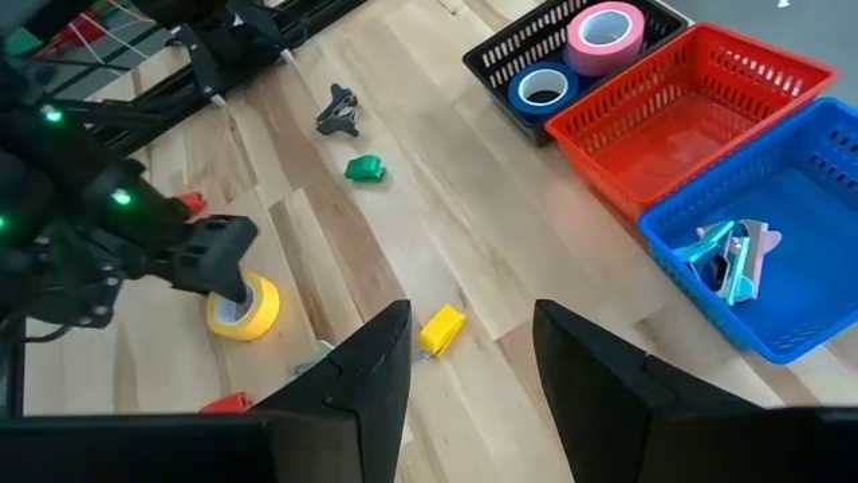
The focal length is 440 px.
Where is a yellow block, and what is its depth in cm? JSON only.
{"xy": [440, 329], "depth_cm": 33.3}
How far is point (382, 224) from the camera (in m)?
0.41
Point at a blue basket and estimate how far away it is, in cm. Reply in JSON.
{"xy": [818, 230], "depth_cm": 30.1}
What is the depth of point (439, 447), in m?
0.32
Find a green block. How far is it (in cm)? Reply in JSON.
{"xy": [362, 169], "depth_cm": 42.7}
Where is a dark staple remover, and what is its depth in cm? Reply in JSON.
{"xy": [337, 110], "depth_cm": 47.5}
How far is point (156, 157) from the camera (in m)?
0.56
